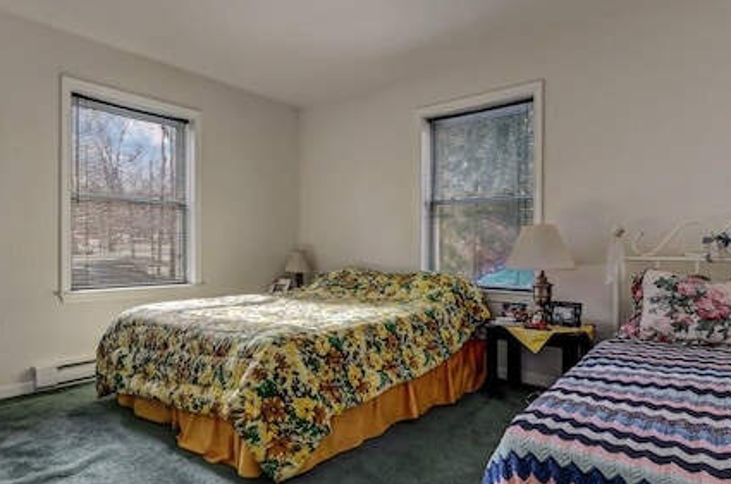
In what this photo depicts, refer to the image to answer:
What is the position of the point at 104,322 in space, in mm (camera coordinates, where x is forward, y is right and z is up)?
(3432, -1957, -608)

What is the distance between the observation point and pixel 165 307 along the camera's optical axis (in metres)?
2.92

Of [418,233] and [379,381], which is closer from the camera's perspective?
[379,381]

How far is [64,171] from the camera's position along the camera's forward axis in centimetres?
323

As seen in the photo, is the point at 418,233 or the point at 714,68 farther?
the point at 418,233

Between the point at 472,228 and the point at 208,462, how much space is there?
2564mm

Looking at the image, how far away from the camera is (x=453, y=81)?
3.80 meters

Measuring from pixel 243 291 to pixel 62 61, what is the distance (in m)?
2.27

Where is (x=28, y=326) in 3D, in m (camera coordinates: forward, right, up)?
(3.06, -2.26, -0.57)

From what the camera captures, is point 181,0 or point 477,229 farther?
point 477,229

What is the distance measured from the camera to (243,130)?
171 inches

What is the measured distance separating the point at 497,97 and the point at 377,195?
4.27 ft

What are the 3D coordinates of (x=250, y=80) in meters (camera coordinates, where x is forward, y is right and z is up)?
(4.10, -1.01, 1.41)

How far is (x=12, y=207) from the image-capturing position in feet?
9.86

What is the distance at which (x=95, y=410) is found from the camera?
8.96 feet

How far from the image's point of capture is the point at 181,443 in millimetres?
2263

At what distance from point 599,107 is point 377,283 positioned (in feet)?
6.53

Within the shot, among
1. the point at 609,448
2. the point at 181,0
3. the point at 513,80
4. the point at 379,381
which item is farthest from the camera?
the point at 513,80

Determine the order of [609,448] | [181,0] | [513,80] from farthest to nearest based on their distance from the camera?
[513,80]
[181,0]
[609,448]

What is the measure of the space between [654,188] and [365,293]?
208 centimetres

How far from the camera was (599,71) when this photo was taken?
10.2 ft

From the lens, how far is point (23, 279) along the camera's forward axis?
3.04m

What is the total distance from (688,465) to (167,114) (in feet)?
13.0
